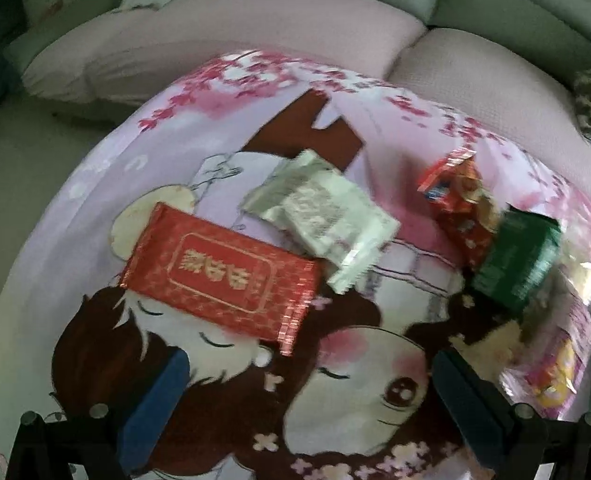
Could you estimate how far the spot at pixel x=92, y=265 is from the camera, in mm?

169 millimeters

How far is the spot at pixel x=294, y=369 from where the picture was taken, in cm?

15.2 centimeters

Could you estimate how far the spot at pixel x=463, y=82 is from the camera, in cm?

33.2 centimeters

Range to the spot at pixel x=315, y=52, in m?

0.372 meters

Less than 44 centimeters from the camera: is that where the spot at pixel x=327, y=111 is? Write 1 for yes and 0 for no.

1

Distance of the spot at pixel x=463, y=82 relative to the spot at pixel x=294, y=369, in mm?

441 millimeters

